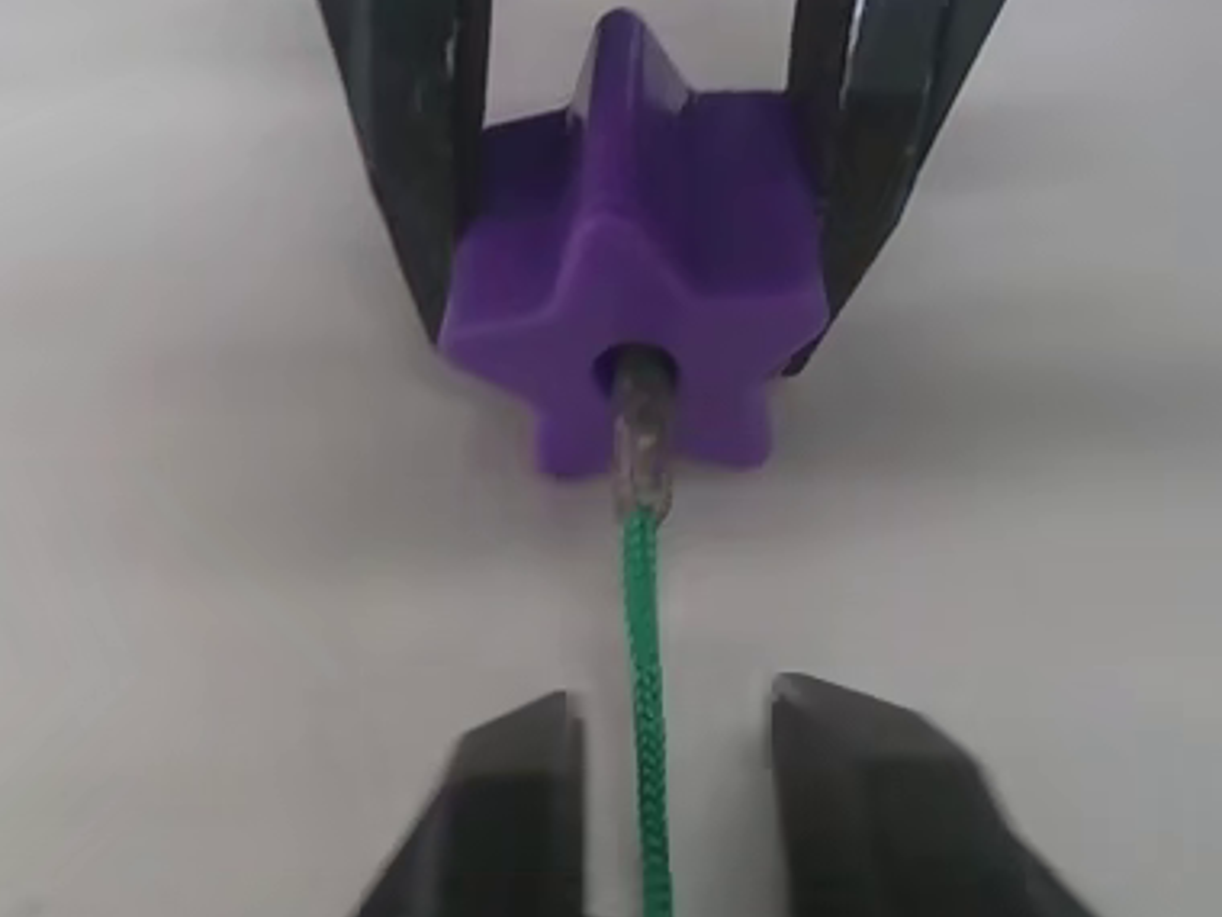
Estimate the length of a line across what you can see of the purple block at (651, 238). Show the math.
Real size ≈ 3.8 cm
Opposite edges: (547, 471), (716, 95)
Size in the image = sqrt((716 - 547)^2 + (471 - 95)^2) = 412 px
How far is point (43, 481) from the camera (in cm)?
12.8
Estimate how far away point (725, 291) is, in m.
0.10
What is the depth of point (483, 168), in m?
0.12
